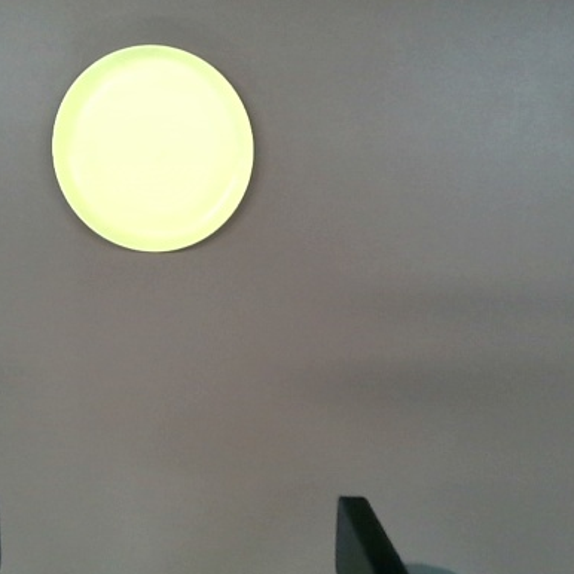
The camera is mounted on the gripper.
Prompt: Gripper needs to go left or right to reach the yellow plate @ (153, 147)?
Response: Left

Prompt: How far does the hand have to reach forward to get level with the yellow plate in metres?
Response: Roughly 0.402 m

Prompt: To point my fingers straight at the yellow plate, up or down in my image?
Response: Up

